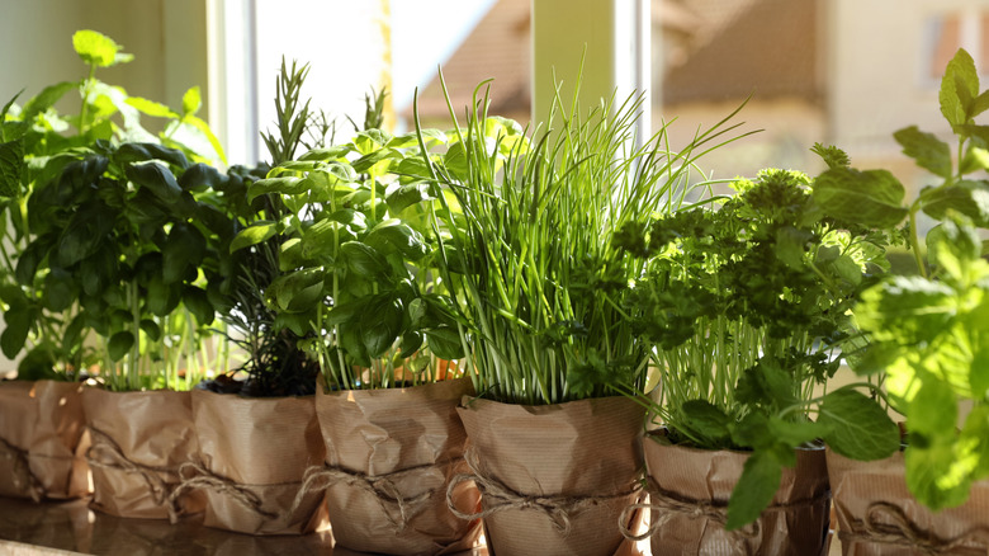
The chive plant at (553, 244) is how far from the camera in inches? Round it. 36
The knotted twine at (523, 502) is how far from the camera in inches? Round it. 35
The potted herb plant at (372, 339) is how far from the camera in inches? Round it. 35
